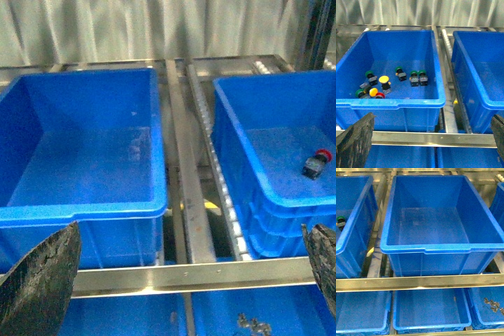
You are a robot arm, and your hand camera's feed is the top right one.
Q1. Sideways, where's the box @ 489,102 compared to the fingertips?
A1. right by 6.9 inches

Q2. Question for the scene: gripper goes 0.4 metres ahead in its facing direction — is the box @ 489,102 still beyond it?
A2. no

